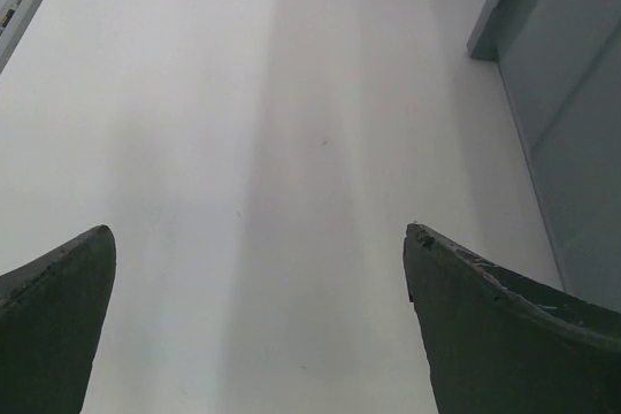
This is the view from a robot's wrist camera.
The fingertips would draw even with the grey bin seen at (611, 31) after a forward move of 13.0 cm.
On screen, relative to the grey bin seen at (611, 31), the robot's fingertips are lower.
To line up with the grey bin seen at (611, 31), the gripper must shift right.
